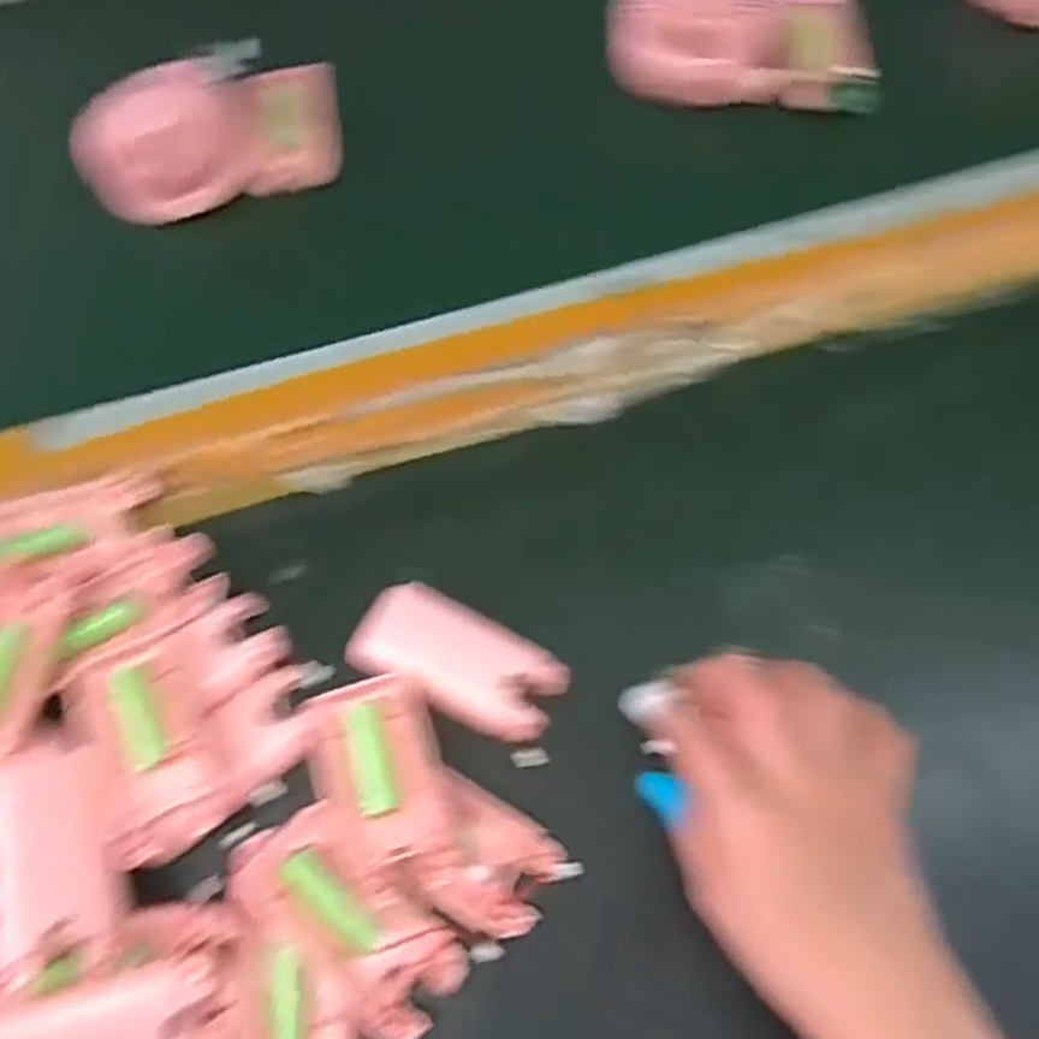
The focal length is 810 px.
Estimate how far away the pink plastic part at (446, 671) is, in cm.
38.8
